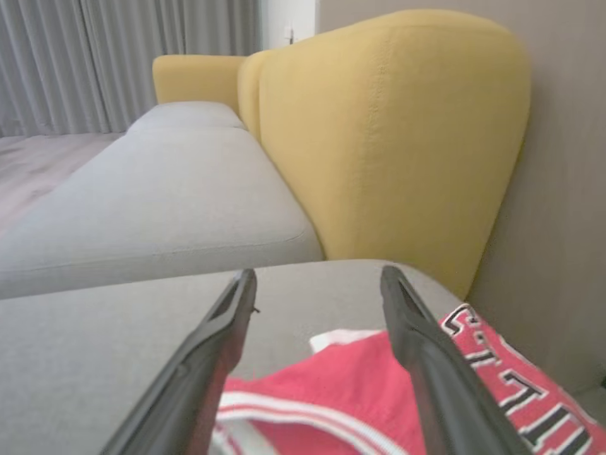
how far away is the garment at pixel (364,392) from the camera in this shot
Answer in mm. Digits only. 175
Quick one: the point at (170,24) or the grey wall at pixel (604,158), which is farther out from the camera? point at (170,24)
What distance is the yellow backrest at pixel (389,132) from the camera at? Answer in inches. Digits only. 17.6
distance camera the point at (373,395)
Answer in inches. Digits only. 6.9
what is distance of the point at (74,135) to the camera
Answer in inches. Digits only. 118.4
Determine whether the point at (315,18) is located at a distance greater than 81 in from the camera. No.
